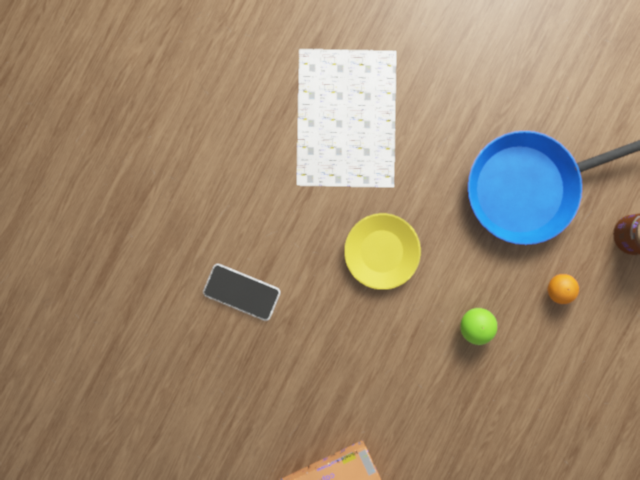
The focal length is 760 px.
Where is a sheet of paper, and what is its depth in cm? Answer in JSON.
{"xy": [346, 118], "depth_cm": 165.3}
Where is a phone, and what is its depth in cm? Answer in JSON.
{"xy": [241, 292], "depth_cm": 163.1}
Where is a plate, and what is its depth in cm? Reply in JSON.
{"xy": [382, 251], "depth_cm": 163.9}
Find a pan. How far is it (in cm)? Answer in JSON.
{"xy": [530, 185], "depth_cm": 164.5}
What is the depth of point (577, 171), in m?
1.61
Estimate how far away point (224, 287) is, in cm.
163.1
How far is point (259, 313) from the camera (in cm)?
162.9
